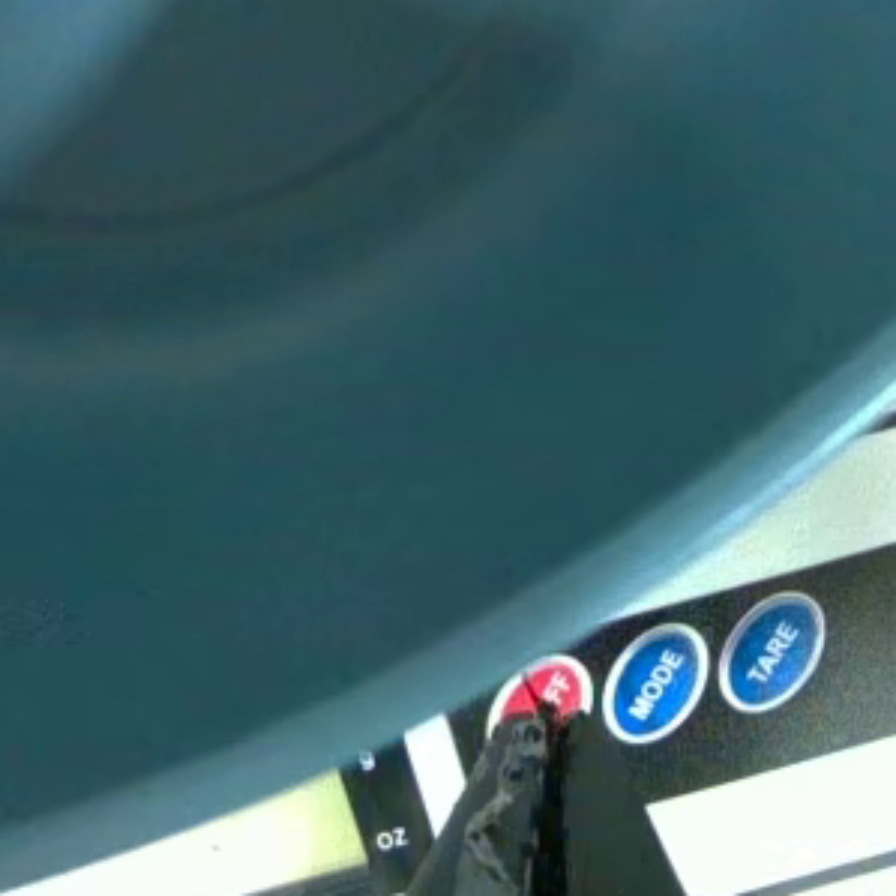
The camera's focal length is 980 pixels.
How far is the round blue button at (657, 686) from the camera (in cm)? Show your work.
Physical size ≈ 1.1 cm
Endpoints: (624, 652), (687, 716)
Size in the image = √((687 - 624)² + (716 - 652)²) = 90 px
Depth = focal length · physical size / size in the image = 980 · 1.1 / 90 = 12.0 cm
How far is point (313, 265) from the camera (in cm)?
8.8
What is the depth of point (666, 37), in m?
0.085
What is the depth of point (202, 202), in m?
0.097
